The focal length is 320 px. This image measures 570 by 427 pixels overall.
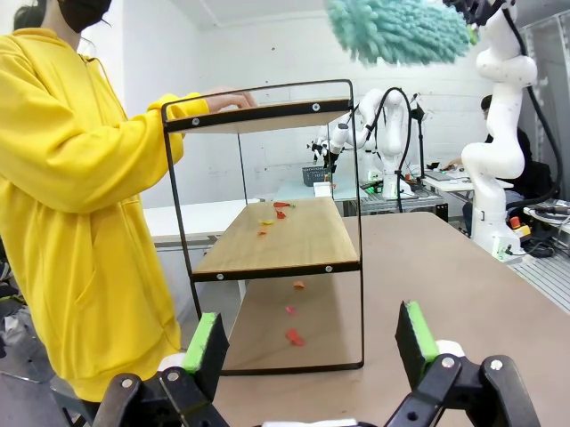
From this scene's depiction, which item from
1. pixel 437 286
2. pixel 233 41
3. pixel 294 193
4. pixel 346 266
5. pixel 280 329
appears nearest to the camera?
pixel 346 266

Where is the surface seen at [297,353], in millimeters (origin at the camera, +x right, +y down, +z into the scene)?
(19, 200, 450)

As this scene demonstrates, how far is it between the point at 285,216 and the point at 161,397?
50.6 centimetres

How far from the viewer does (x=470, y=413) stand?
3.59 inches

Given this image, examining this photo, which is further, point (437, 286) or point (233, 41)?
point (233, 41)

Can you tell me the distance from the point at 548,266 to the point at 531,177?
1.97m

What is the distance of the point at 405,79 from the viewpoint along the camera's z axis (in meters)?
3.42

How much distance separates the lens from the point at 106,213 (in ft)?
1.44

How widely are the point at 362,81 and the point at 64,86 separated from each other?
358.8 centimetres

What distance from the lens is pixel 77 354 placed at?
1.255 ft

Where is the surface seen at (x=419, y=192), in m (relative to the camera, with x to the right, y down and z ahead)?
(0.936, -0.181, 2.127)

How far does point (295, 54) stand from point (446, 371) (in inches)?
151.27

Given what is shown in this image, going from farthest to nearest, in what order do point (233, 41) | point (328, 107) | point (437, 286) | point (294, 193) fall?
point (233, 41) > point (294, 193) > point (437, 286) > point (328, 107)

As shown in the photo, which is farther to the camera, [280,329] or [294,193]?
[294,193]

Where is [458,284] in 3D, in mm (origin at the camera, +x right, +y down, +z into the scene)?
(352, 134, 585)

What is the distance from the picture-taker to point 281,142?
363.6 centimetres

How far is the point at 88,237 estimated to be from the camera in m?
0.40

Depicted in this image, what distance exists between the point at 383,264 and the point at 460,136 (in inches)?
142.69

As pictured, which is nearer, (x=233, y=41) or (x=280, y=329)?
(x=280, y=329)

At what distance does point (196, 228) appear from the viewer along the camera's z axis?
1240 mm

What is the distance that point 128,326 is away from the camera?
17.74 inches

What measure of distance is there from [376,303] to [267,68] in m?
3.47

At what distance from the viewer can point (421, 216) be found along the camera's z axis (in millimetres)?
1073
